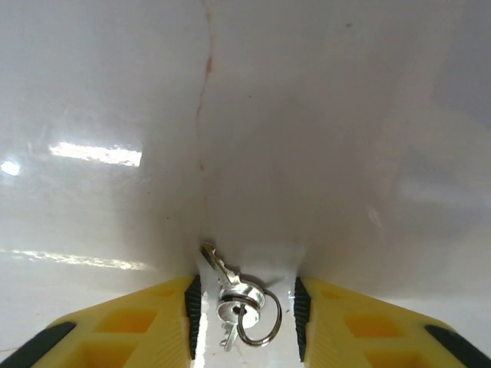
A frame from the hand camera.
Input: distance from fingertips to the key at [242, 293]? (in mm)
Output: 2 mm
